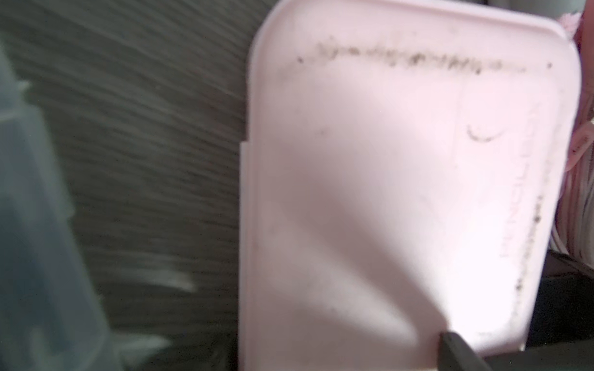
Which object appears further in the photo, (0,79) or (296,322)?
(296,322)

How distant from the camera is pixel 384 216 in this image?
7.9 centimetres

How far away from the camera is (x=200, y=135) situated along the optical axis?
3.35 inches

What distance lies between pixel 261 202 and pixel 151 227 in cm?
2.9

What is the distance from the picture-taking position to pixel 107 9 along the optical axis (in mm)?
68

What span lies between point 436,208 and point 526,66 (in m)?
0.039

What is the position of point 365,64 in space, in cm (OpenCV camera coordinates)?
(1.5, -2.5, 6.9)

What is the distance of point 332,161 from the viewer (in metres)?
0.075

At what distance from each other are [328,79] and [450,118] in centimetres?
3.1

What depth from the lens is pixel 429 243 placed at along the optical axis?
0.271 feet

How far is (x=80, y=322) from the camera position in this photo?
76 millimetres

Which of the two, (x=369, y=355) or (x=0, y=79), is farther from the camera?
(x=369, y=355)

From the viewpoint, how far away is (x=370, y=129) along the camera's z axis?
73 mm

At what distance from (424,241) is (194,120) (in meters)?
0.065

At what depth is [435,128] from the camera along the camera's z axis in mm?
74

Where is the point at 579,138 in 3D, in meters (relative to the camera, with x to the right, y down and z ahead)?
(0.151, -0.023, 0.157)

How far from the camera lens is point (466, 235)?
0.083 m

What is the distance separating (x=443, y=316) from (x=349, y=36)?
7.4 centimetres

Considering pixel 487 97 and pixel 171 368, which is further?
pixel 171 368

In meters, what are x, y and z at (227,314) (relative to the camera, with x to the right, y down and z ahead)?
(-0.020, 0.036, 0.103)

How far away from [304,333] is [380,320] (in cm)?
2.1
